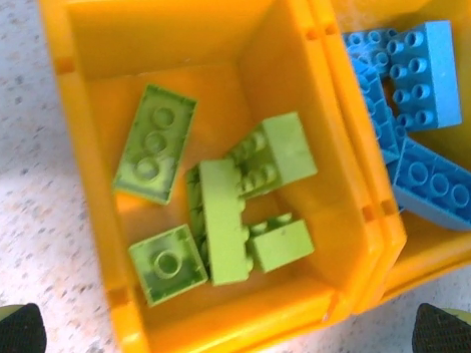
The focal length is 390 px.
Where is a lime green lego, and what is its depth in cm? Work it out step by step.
Position in the image: (155, 144)
Endpoints: (140, 194), (170, 91)
Size in pixels = sqrt((170 - 140)^2 + (194 - 91)^2) = 107 px
Actual size: about 6.2 cm
Depth = focal length * actual size / size in pixels = 390 * 6.2 / 107 = 22.6 cm
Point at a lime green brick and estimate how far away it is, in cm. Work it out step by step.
Position in the image: (215, 205)
Endpoints: (210, 161), (227, 283)
Size in pixels = sqrt((227 - 210)^2 + (283 - 161)^2) = 123 px
Actual size: about 6.3 cm
Depth = focal length * actual size / size in pixels = 390 * 6.3 / 123 = 20.0 cm
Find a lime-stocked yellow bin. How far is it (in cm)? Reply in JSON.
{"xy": [230, 41], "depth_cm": 22.2}
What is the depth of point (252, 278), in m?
0.232
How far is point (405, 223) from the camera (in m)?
0.259
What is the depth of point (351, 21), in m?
0.241
